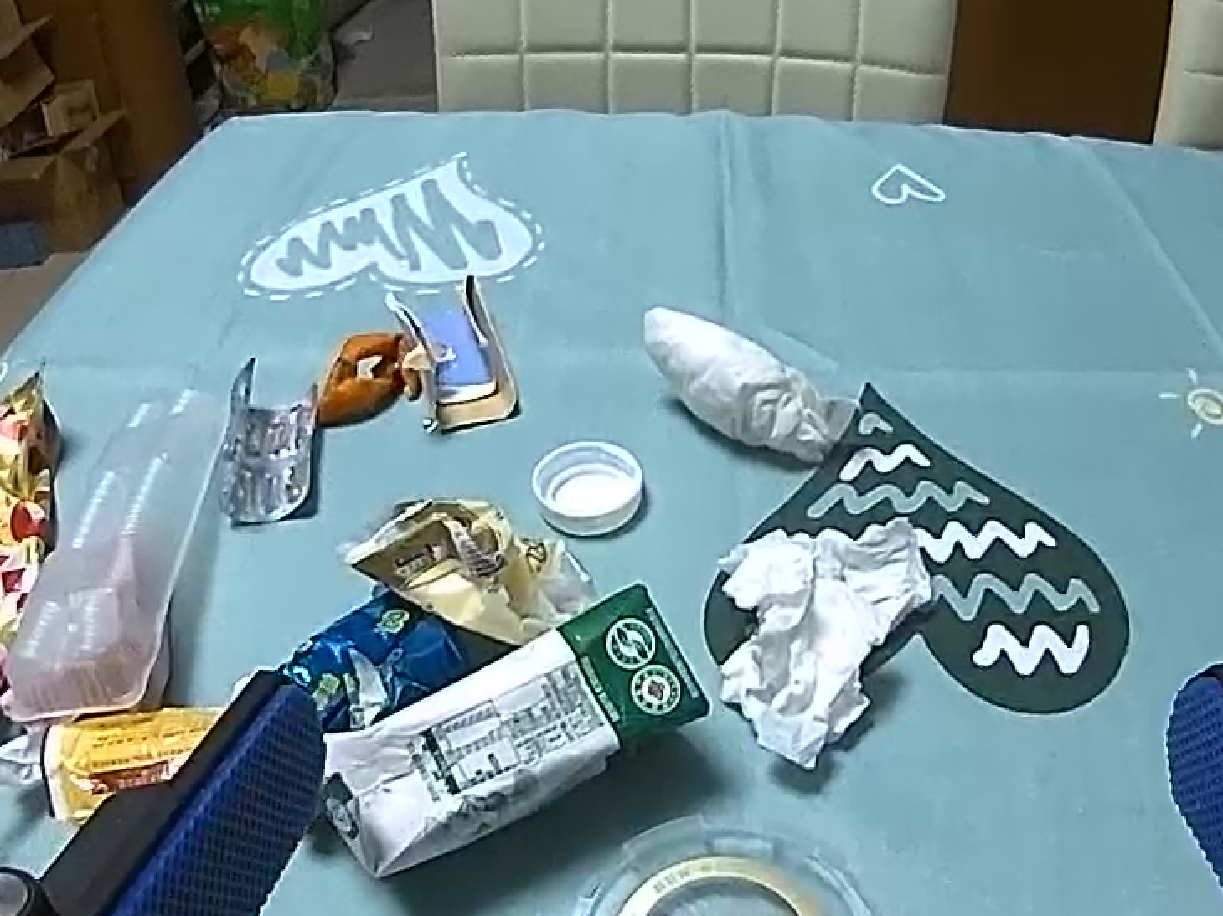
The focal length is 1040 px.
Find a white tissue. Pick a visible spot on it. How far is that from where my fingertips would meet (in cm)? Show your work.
Where the fingertips would meet: pixel (751, 686), depth ≈ 12.9 cm
White tissue: pixel (731, 382), depth ≈ 39.0 cm
Ahead = object depth − fingertip depth = 39.0 − 12.9 = 26.1 cm
Right of the fingertips ≈ -0.5 cm
Down from the fingertips ≈ -4.4 cm
Straight-line distance = √(ahead² + right² + down²) = √(26.1² + (-0.5)² + (-4.4)²) = 26.5 cm
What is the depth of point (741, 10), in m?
0.733
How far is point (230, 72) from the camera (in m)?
2.399
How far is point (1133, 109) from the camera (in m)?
2.004
